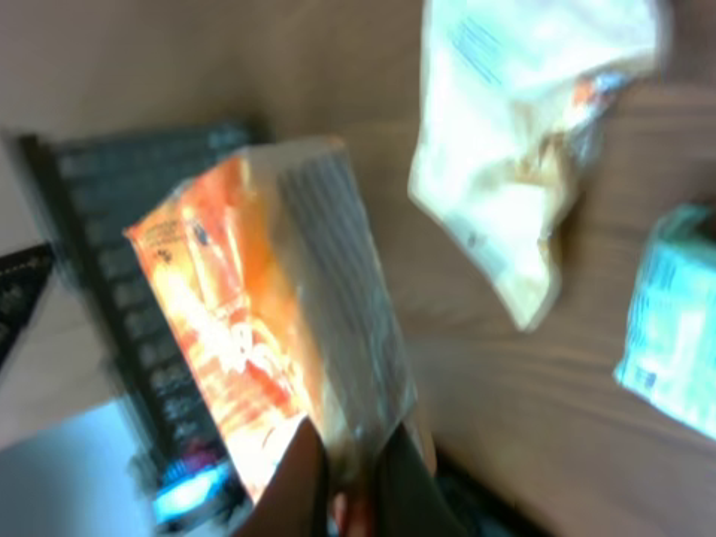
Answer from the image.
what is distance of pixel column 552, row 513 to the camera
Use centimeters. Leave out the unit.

40

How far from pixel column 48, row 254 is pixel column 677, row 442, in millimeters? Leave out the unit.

450

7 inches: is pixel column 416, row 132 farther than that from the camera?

Yes.

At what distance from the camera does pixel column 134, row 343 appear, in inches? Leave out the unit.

21

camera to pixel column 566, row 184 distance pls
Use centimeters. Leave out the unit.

25

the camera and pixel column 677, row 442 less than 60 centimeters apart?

Yes.

